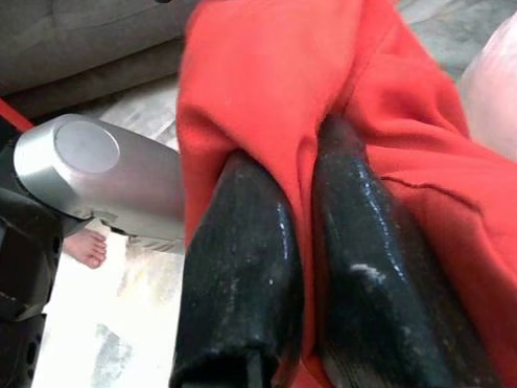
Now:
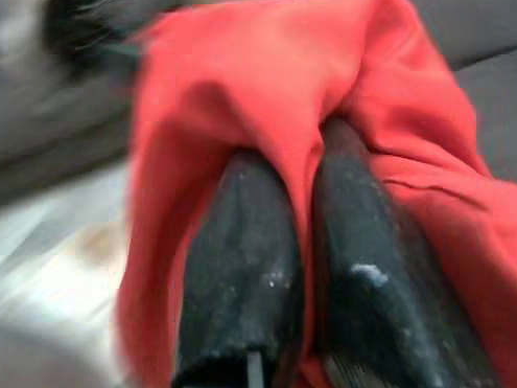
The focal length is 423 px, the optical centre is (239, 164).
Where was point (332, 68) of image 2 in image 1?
moved
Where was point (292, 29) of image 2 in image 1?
moved
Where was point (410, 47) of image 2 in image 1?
moved
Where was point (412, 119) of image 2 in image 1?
moved
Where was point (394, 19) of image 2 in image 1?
moved
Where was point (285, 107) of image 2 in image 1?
moved
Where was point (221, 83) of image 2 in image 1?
moved
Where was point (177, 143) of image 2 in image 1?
moved
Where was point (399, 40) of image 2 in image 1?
moved
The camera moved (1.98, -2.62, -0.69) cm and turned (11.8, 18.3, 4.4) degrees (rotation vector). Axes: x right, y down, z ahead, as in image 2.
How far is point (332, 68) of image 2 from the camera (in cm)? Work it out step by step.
In image 1: it moved, so can't triangulate
Depth ≈ 8.6 cm
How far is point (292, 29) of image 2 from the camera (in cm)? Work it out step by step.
In image 1: it moved, so can't triangulate
Depth ≈ 9.2 cm
